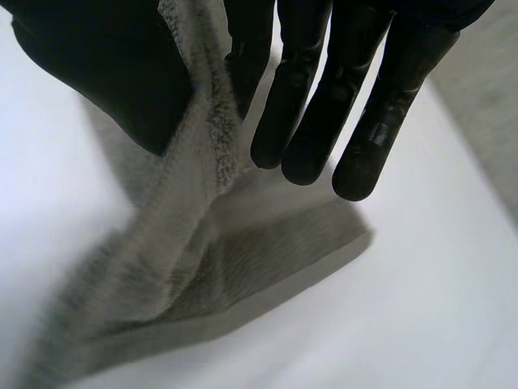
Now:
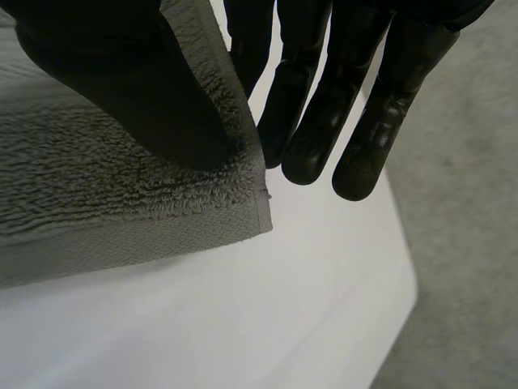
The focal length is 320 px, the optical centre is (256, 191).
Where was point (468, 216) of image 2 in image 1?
out of view
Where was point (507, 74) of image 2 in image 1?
out of view
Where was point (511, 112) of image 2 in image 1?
out of view
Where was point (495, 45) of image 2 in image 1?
out of view
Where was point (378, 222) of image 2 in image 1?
[499, 270]
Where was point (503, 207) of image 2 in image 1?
out of view
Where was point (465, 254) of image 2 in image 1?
out of view
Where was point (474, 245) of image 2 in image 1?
out of view
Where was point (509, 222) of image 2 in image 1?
out of view
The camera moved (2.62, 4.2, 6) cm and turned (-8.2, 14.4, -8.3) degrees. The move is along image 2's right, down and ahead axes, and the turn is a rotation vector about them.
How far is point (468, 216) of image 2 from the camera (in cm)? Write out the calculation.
In image 1: out of view, so can't triangulate
Estimated depth ≈ 55.3 cm
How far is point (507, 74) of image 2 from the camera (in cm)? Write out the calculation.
In image 1: out of view, so can't triangulate
Estimated depth ≈ 48.1 cm
